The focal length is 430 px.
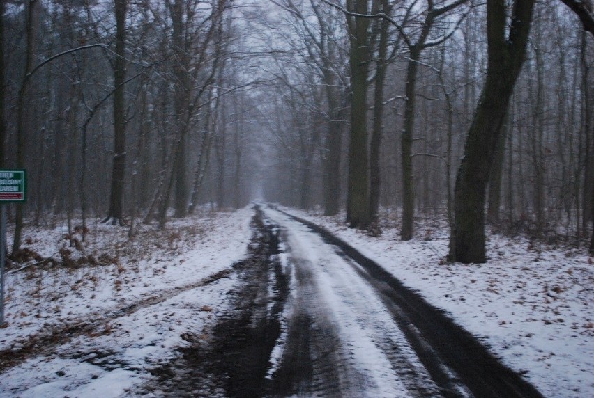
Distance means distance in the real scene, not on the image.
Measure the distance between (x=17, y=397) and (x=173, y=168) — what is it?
15.6m

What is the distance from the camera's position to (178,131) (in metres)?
20.4

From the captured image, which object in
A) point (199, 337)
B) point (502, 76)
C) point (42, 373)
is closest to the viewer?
point (42, 373)

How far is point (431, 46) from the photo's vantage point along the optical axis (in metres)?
14.5

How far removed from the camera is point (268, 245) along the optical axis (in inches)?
617

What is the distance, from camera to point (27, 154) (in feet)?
108

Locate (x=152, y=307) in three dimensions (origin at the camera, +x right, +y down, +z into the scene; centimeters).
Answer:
(-258, 193, 767)

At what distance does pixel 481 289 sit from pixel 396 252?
5.04 meters

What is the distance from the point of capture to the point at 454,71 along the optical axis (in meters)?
26.1

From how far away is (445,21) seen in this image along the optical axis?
1555cm

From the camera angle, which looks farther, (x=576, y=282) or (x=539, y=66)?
(x=539, y=66)

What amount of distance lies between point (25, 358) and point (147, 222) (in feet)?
54.9

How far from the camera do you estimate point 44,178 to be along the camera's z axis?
37.3 metres

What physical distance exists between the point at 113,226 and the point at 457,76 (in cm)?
2145

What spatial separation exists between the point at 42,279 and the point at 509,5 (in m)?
14.5

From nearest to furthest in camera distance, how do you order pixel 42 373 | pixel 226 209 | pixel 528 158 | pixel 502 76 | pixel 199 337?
pixel 42 373
pixel 199 337
pixel 502 76
pixel 528 158
pixel 226 209

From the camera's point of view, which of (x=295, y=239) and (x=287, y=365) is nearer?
(x=287, y=365)

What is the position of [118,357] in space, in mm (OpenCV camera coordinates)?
(-2276, 2026, 5500)

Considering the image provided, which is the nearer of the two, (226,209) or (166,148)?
(166,148)

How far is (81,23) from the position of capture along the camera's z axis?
16469mm

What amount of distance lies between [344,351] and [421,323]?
5.88ft

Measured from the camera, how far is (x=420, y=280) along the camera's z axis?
9742 mm

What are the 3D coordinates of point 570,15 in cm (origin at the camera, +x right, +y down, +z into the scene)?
(1251, -840, 1969)
